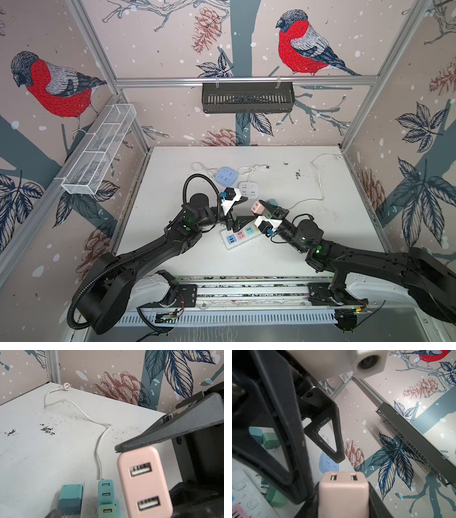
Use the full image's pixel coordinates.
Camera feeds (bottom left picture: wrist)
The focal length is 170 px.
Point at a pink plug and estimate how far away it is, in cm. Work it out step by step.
Pixel: (144, 489)
Endpoints: (124, 493), (166, 482)
Span in the image = sqrt((166 - 124)**2 + (493 - 482)**2) = 43 px
Real span ~ 2.4 cm
Depth = focal length * real span / span in the image = 170 * 2.4 / 43 = 9.5 cm
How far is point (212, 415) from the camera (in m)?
0.117
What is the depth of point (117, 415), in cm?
61.7
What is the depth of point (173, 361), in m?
0.622
